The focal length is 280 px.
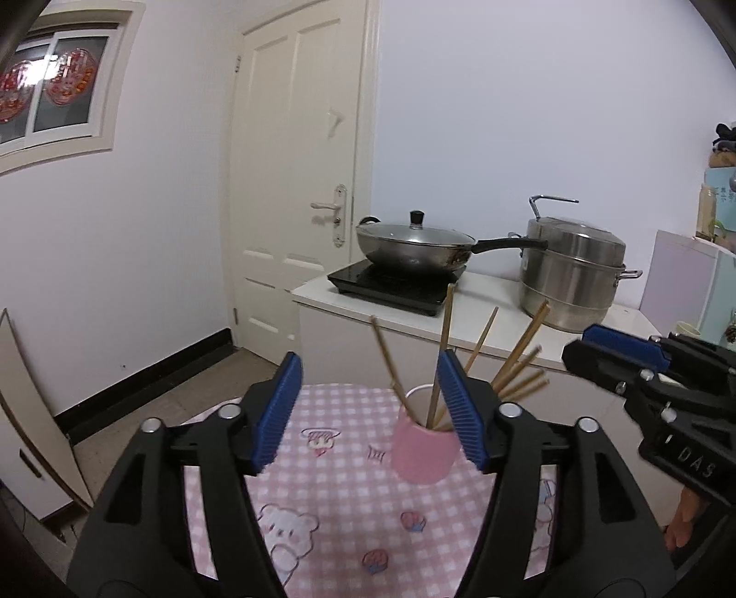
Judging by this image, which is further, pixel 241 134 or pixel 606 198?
pixel 241 134

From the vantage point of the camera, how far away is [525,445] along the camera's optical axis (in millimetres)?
61

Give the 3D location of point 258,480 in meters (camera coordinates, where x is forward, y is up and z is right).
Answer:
(0.264, -0.237, -0.135)

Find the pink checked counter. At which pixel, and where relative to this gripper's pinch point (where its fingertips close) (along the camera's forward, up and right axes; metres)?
(341, 497), offset (0.127, -0.211, -0.034)

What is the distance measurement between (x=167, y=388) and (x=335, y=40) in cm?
192.9

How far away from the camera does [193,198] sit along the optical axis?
1.301m

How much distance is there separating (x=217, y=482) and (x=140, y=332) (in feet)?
5.338

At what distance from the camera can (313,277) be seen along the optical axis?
1.266m

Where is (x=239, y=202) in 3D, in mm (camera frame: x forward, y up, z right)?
(1371, 436, -701)

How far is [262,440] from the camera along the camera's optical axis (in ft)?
0.227

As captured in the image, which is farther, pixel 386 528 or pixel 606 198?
pixel 606 198

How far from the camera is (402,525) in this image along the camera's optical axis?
224 mm

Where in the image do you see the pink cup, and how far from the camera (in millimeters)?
(426,453), 256 millimeters

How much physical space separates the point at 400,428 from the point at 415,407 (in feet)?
0.134

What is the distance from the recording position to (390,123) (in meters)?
0.919

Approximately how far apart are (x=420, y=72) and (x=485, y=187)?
486 millimetres

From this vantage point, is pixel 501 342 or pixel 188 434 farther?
pixel 501 342

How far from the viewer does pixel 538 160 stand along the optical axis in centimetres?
73.3

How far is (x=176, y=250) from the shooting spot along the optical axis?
128.0 cm
